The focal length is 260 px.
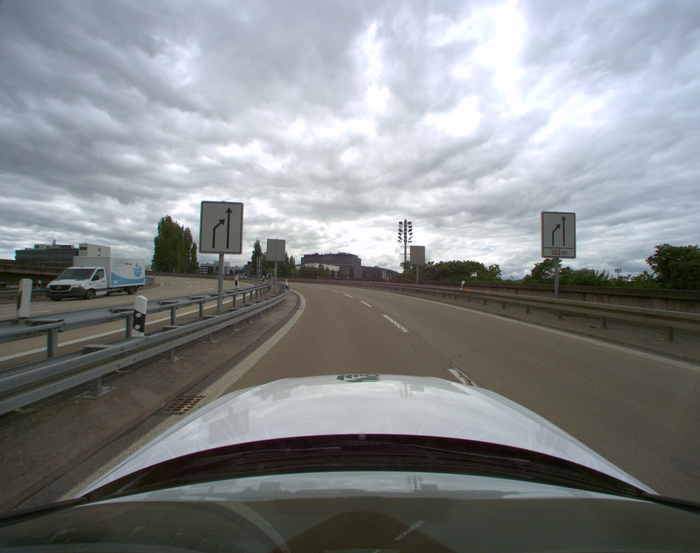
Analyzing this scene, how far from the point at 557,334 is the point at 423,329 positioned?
3.16m

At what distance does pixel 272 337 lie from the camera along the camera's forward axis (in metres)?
6.79

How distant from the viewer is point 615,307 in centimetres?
616

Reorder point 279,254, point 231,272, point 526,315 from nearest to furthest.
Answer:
point 526,315, point 279,254, point 231,272

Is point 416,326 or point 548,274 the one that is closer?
point 416,326

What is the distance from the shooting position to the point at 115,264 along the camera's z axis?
19522 millimetres

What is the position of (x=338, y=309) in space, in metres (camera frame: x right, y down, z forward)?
(-0.76, 1.61, 12.25)

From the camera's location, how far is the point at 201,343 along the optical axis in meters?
5.78

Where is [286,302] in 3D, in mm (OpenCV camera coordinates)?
(-4096, 1615, 15736)

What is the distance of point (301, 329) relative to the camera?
7.65 meters

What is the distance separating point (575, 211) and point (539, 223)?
1.44 metres

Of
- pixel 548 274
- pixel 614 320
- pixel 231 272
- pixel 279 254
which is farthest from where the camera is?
pixel 231 272

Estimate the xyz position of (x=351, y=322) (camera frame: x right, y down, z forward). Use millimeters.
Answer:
(-125, 1557, 8707)

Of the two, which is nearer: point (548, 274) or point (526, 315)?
point (526, 315)

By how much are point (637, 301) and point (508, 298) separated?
136 inches

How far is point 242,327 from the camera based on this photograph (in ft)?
25.4

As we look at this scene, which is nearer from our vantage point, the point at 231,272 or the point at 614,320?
the point at 614,320

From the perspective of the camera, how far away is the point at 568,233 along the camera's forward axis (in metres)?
9.10

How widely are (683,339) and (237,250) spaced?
10943 millimetres

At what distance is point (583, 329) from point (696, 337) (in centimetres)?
180

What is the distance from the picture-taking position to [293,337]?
6.78m

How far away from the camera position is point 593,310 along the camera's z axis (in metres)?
6.67

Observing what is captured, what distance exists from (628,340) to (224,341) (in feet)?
28.3
